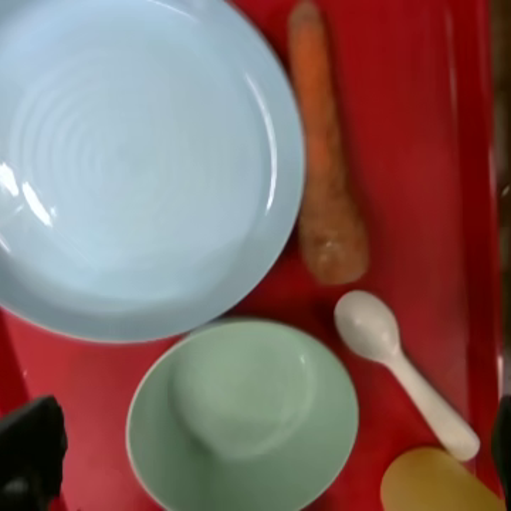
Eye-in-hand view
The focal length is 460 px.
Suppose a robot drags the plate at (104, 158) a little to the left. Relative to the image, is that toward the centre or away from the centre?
away from the centre

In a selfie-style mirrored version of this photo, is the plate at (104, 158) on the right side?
yes

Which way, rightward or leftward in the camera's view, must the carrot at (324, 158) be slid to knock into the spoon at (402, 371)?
rightward

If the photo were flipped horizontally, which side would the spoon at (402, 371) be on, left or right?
left

